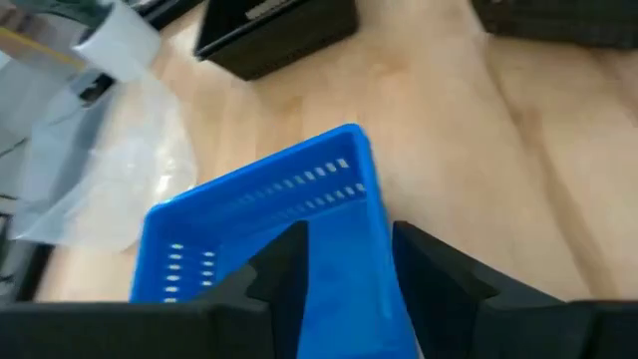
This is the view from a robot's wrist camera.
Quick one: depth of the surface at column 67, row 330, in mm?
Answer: 35 mm
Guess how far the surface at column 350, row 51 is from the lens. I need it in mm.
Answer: 290 mm
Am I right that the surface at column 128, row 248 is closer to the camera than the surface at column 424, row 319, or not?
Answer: no
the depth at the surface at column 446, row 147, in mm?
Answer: 207 mm
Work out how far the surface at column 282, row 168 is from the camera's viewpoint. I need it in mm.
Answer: 185 mm
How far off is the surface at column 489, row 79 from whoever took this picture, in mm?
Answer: 212 mm
